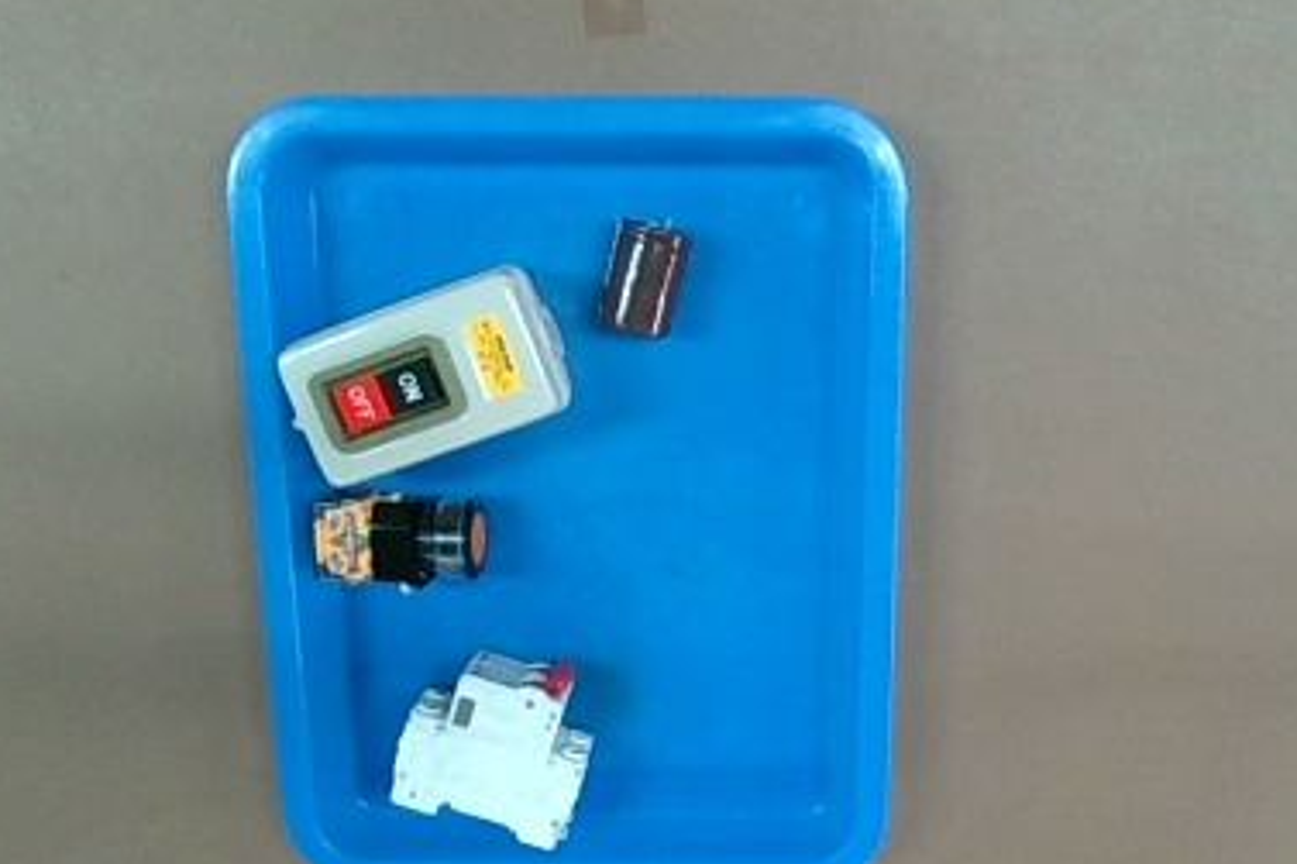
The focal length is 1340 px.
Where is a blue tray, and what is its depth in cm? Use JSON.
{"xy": [693, 528], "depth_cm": 57.8}
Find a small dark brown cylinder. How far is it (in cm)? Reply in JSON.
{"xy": [645, 277], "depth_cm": 52.5}
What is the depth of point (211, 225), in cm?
54.5
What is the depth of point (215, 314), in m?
0.554
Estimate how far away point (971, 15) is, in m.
0.522
